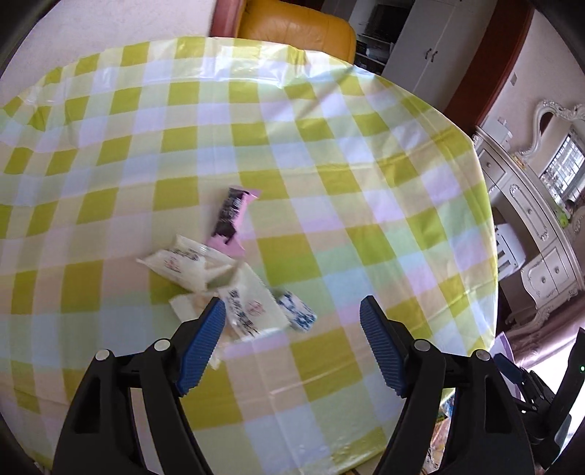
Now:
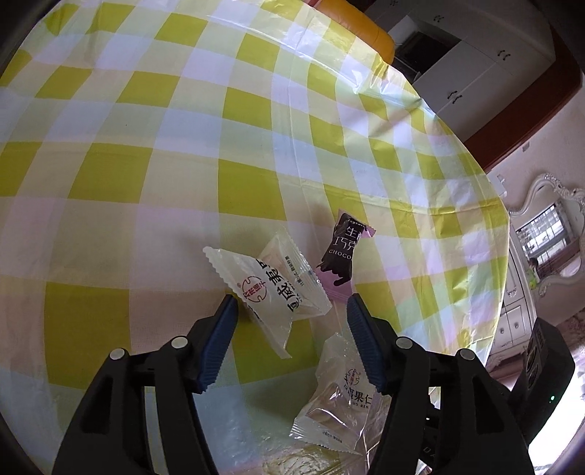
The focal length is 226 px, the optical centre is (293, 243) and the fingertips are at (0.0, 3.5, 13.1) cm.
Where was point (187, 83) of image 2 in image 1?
[137, 138]
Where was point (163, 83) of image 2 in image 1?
[122, 143]
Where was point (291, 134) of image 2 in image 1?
[213, 144]
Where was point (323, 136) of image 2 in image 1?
[245, 135]
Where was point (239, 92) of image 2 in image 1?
[173, 130]
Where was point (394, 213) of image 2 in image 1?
[323, 176]
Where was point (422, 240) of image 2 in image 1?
[366, 192]
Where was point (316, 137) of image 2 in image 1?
[237, 139]
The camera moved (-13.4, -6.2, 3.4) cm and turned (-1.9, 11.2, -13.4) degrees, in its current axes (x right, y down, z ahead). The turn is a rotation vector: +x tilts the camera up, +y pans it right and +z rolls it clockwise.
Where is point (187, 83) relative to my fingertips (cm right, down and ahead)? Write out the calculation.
In image 1: (137, 138)
Lens distortion: too large to triangulate
Depth ≈ 17.5 cm
Right of the camera ≈ -11.2 cm
Down from the camera ≈ -16.9 cm
Offset = (right, down, depth) - fingertips = (-11.2, -16.9, 17.5) - (0.0, 3.5, 13.1) = (-11.2, -20.4, 4.4) cm
Between the fingers? no
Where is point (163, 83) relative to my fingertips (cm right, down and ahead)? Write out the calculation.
In image 1: (122, 143)
Lens distortion: too large to triangulate
Depth ≈ 15.9 cm
Right of the camera ≈ -13.3 cm
Down from the camera ≈ -16.5 cm
Offset = (right, down, depth) - fingertips = (-13.3, -16.5, 15.9) - (0.0, 3.5, 13.1) = (-13.3, -20.0, 2.8) cm
Between the fingers? no
